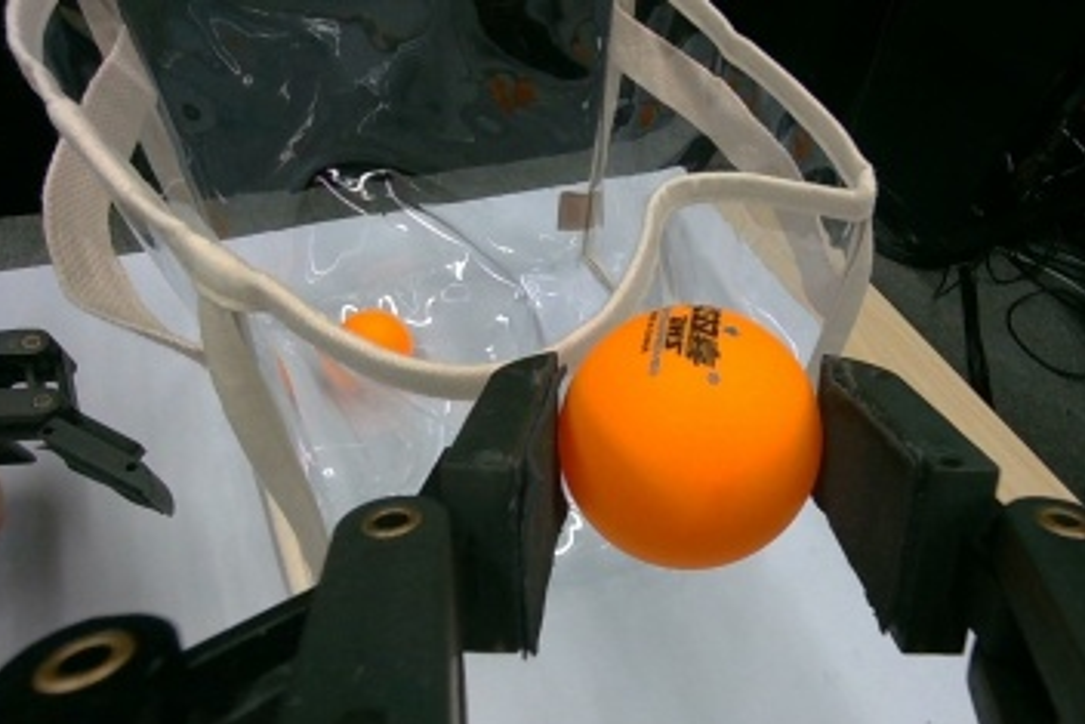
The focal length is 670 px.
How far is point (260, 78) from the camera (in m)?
0.311
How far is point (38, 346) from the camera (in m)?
0.217
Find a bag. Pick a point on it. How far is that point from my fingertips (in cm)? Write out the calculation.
Where the fingertips would meet: at (686, 408), depth ~ 11.2 cm
Bag: at (510, 170), depth ~ 42.8 cm
Ahead = object depth - fingertip depth = 42.8 - 11.2 = 31.6 cm
Right of the fingertips ~ -8.8 cm
Down from the fingertips ~ -13.3 cm
Straight-line distance = sqrt(ahead**2 + right**2 + down**2) = sqrt(31.6**2 + (-8.8)**2 + (-13.3)**2) = 35.4 cm
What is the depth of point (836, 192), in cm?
20.2
